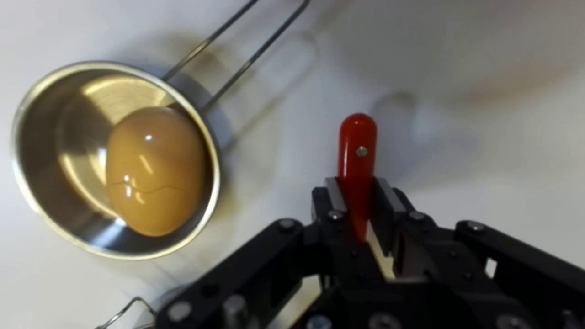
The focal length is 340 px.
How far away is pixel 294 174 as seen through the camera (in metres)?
0.184

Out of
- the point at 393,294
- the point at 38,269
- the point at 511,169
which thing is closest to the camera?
the point at 393,294

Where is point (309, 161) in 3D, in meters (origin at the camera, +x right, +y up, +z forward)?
(0.009, 0.002, 0.181)

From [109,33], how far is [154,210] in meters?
0.091

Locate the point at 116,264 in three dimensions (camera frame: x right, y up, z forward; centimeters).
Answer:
(-11.0, -6.2, 20.9)

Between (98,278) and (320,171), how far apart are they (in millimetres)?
157

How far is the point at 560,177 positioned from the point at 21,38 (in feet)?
0.941

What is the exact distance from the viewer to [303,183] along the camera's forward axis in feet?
0.609

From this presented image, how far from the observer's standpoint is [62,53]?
169 millimetres

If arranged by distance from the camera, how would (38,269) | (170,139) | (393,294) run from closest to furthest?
(393,294), (170,139), (38,269)

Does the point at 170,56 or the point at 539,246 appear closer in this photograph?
the point at 170,56

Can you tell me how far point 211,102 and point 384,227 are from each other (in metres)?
0.105

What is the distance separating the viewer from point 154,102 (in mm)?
171

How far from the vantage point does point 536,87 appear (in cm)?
16.4

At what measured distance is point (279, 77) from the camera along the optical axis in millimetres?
168

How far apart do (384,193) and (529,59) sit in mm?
96

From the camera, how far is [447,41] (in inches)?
6.25

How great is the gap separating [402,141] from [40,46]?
190 mm

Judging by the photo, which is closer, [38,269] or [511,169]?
[511,169]

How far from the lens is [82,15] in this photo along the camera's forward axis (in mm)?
163

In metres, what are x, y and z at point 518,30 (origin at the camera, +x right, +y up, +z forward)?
(0.104, 0.063, 0.156)

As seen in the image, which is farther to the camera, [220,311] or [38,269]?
[38,269]

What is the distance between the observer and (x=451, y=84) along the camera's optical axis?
0.542 feet
